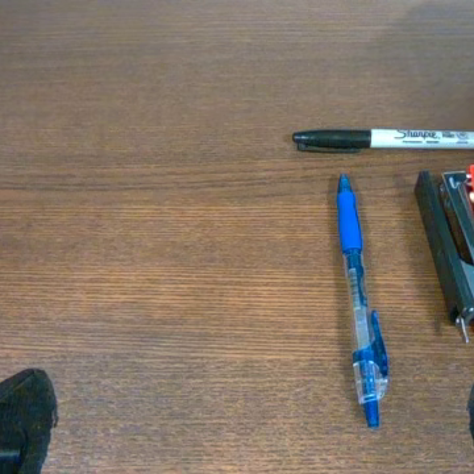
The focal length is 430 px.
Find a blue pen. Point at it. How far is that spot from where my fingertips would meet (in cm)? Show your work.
Where the fingertips would meet: at (262, 389), depth: about 9.5 cm
Blue pen: at (369, 349), depth: about 20.1 cm
Ahead = object depth - fingertip depth = 20.1 - 9.5 = 10.6 cm
Right of the fingertips: about 4.9 cm
Down from the fingertips: about 1.9 cm
Distance = sqrt(ahead^2 + right^2 + down^2) = sqrt(10.6^2 + 4.9^2 + 1.9^2) = 11.8 cm
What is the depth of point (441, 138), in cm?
27.6
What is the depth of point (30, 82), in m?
0.343
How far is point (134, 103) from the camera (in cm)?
32.3
